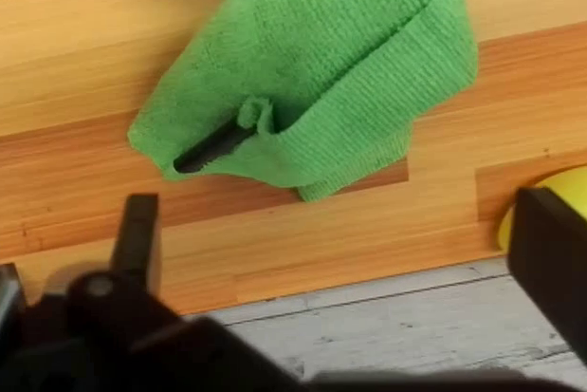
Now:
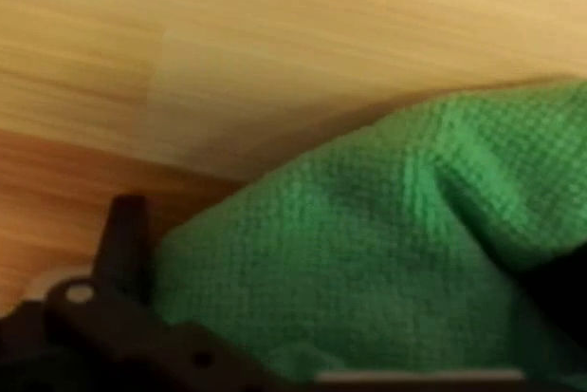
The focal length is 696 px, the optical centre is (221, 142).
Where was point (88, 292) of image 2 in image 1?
on the gripper
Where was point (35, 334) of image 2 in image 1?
on the gripper
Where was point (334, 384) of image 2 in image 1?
on the gripper
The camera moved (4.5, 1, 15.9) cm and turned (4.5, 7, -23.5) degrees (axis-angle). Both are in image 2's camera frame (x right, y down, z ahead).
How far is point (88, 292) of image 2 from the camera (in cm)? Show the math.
In image 1: it moves with the camera, so can't triangulate
Depth by eye ~ 11.3 cm
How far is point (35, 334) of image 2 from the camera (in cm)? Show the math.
In image 1: it moves with the camera, so can't triangulate
Depth by eye ~ 11.1 cm
